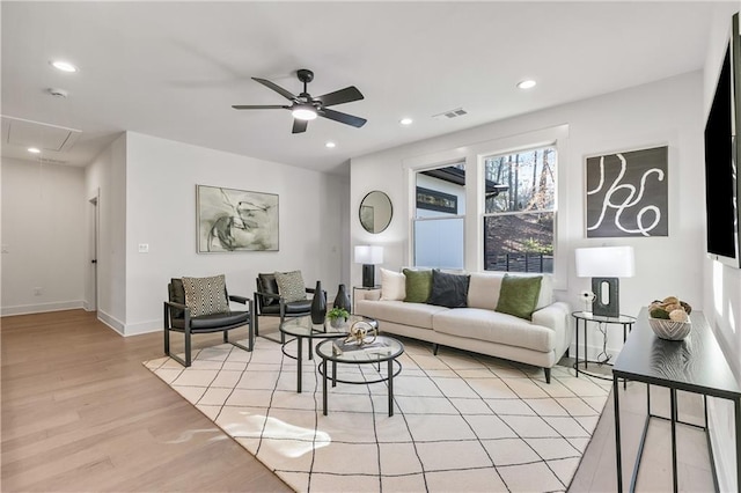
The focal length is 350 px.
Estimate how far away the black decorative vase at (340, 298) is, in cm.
318.8
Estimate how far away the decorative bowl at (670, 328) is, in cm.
173.9
